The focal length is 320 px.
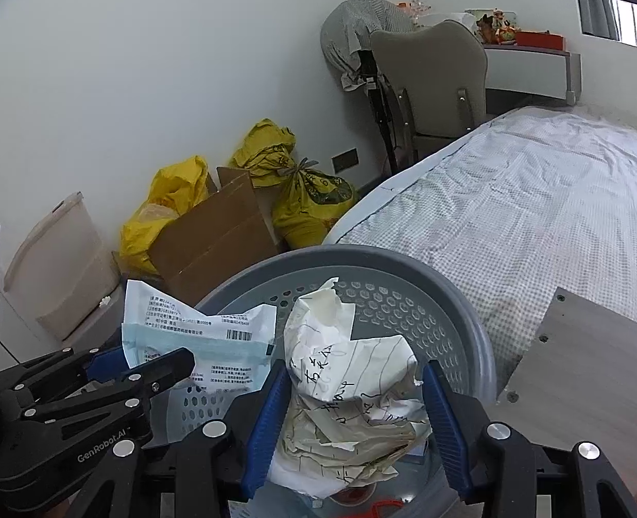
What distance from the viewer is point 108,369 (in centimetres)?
15.7

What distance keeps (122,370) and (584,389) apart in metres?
0.306

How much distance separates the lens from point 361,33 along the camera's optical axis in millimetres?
1042

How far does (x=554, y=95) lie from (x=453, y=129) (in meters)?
0.453

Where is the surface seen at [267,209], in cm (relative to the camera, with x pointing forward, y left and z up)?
(135.7, 22.5, 21.6)

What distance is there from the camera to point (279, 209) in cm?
135.1

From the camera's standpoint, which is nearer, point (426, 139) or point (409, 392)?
point (409, 392)

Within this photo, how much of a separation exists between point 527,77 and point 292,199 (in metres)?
1.090

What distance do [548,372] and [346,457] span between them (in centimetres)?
16.1

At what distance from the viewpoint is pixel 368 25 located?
102.6 centimetres

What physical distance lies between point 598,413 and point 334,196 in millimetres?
1187

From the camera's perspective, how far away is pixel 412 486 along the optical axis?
0.288m

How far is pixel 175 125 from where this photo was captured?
1020 mm

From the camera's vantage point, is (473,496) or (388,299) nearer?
(473,496)

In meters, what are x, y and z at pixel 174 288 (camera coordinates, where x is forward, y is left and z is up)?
(0.902, 0.444, -0.080)

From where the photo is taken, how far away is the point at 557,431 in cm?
13.1

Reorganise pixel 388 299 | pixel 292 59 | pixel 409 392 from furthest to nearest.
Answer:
pixel 292 59 > pixel 388 299 > pixel 409 392

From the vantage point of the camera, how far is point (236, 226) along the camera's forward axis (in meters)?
0.990

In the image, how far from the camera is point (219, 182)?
1.200 m

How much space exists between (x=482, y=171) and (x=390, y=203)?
0.728ft

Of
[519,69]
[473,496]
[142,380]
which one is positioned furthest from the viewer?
[519,69]

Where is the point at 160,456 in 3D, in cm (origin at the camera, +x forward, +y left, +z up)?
(6.6, 4.5, -5.1)

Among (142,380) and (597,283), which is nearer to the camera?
(142,380)
